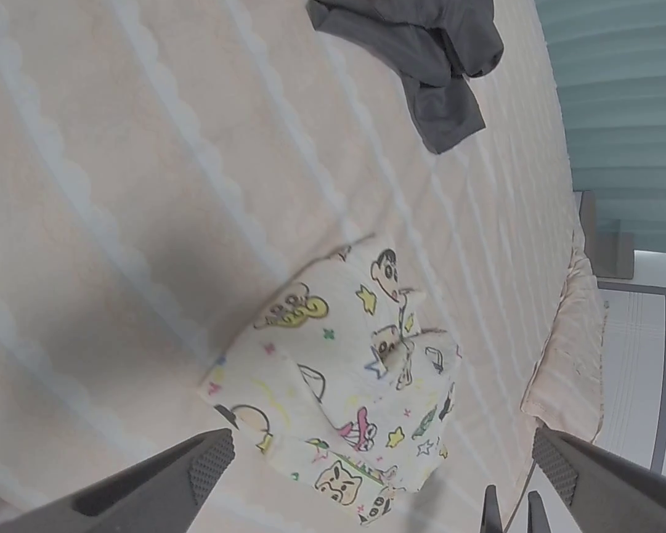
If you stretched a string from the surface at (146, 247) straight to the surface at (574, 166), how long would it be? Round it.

174 cm

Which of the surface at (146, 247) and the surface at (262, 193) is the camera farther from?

The surface at (262, 193)

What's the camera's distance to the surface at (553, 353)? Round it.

76 cm

